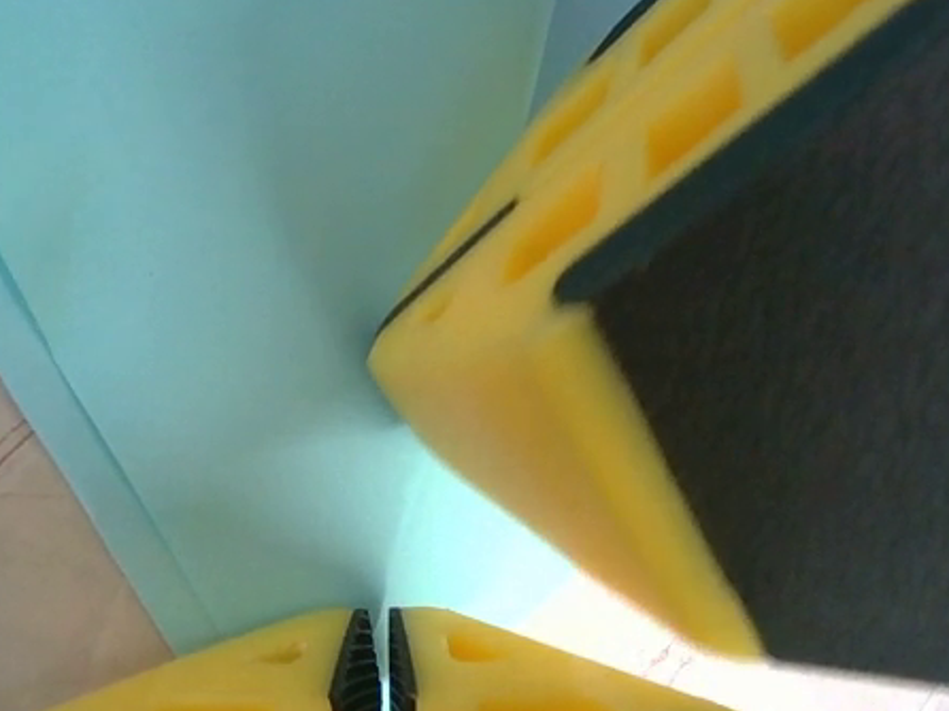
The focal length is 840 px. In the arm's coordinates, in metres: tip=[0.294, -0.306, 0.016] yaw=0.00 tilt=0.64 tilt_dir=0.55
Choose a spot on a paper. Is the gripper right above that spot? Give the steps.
Paper: at (213, 86)
Where the gripper would land: (366, 645)
Gap right in the image ≈ -0.017 m
Gap up in the image ≈ 0.060 m
Image right, in the arm's axes = (cos(yaw), sin(yaw)) = (cos(0.00), sin(0.00)) = (1.000, 0.000)
Image up, in the arm's axes = (-sin(yaw), cos(yaw)) = (0.000, 1.000)
Move = gap right * image right + gap up * image up = -0.017 * (1.000, 0.000) + 0.060 * (0.000, 1.000) = (-0.017, 0.060) m
New position = tip + move = (0.294, -0.306) + (-0.017, 0.060) = (0.277, -0.246) m
Length of the move = sqrt((-0.017)^2 + 0.060^2) = 0.062 m
Lined up (within 0.02 m)? 0.062 >= 0.02, so no
